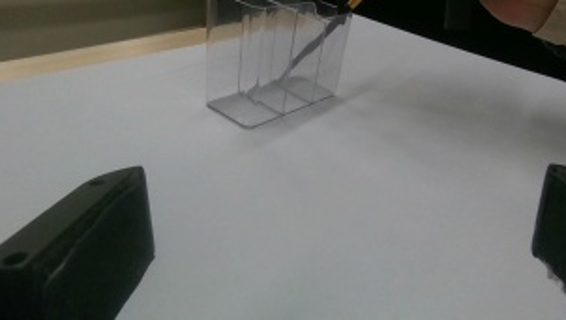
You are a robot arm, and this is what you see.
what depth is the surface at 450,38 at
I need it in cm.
Roughly 87.0 cm.
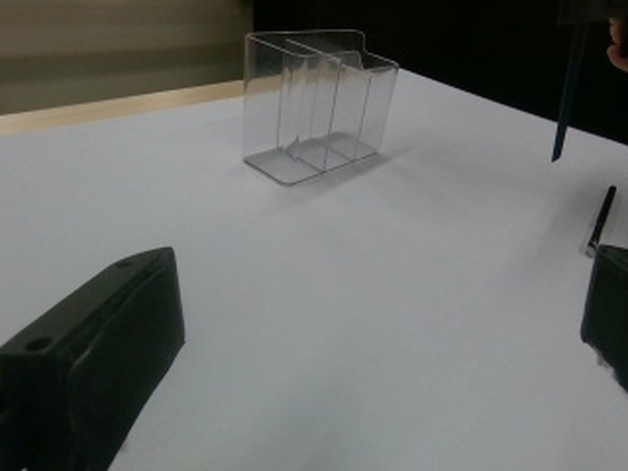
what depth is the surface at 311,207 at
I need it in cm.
Roughly 32.2 cm.
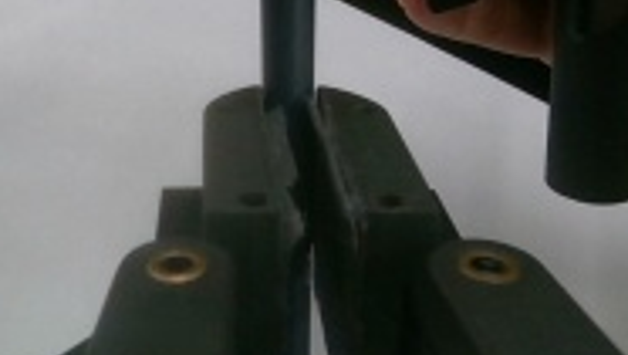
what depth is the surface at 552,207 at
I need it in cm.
Roughly 39.5 cm.
